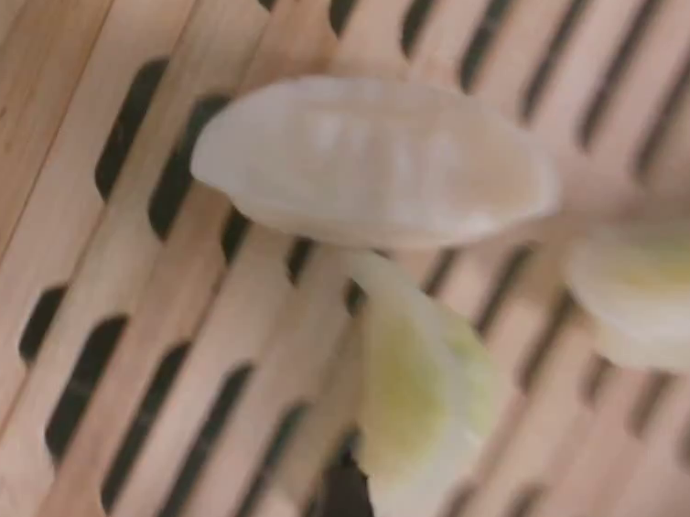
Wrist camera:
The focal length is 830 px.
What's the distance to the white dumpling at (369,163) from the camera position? Close to 5.6 in.
